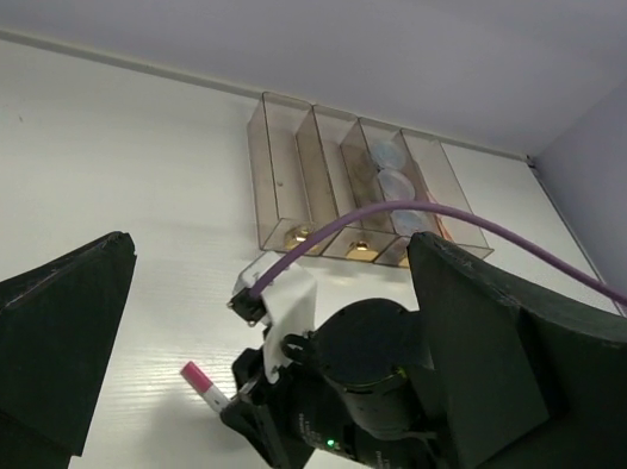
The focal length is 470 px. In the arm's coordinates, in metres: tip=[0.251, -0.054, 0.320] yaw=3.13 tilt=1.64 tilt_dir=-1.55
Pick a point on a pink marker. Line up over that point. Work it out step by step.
Pink marker: at (193, 374)
Where the gripper would land: (124, 467)
Gap right in the picture ≈ 0.042 m
Gap up in the picture ≈ 0.077 m
Picture right, in the arm's axes = (cos(yaw), sin(yaw)) = (cos(3.13), sin(3.13)) = (-1.000, 0.012)
Picture up, in the arm's axes = (-sin(yaw), cos(yaw)) = (-0.012, -1.000)
Move = gap right × picture right + gap up × picture up = 0.042 × (-1.000, 0.012) + 0.077 × (-0.012, -1.000) = (-0.043, -0.076) m
Goal = tip + move = (0.251, -0.054) + (-0.043, -0.076) = (0.208, -0.130) m
Distance to move = √((-0.043)² + (-0.076)²) = 0.087 m
Lined up before moving (within 0.02 m)? 0.087 ≥ 0.02, so no
